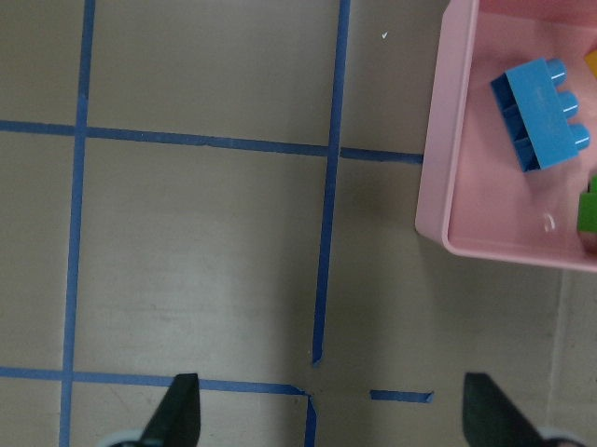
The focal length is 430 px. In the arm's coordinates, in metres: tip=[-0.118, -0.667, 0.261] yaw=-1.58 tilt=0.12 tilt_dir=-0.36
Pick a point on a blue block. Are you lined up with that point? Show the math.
Blue block: pixel (535, 111)
Going straight down, the gripper lands at: (304, 284)
Offset right in the image ≈ 0.209 m
Offset up in the image ≈ 0.156 m
Image right, in the arm's axes = (cos(yaw), sin(yaw)) = (cos(-1.58), sin(-1.58)) = (-0.009, -1.000)
Image up, in the arm's axes = (-sin(yaw), cos(yaw)) = (1.000, -0.009)
Move = offset right · image right + offset up · image up = 0.209 · (-0.009, -1.000) + 0.156 · (1.000, -0.009) = (0.154, -0.210) m
Target = tip + move = (-0.118, -0.667) + (0.154, -0.210) = (0.036, -0.877) m
Distance to move = √(0.154² + (-0.210)²) = 0.260 m
Lined up (within 0.02 m)? 0.260 ≥ 0.02, so no
